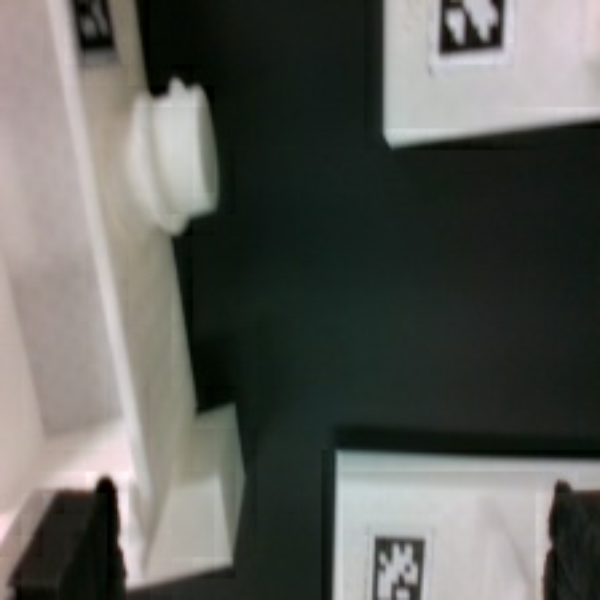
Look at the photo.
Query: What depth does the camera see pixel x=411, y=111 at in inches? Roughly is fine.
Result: 5in.
